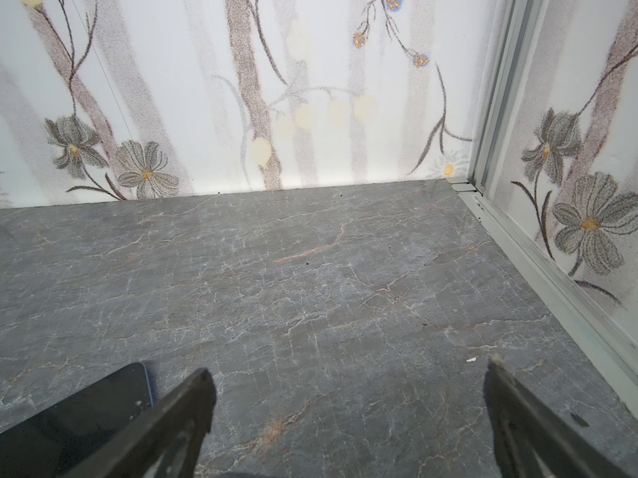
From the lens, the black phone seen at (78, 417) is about 21.3 centimetres away.
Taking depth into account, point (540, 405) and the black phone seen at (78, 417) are 27.9 centimetres apart.
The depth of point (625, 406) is 17.0 centimetres.
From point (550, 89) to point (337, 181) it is 33.6 centimetres.
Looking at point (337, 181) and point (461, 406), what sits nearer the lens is point (461, 406).
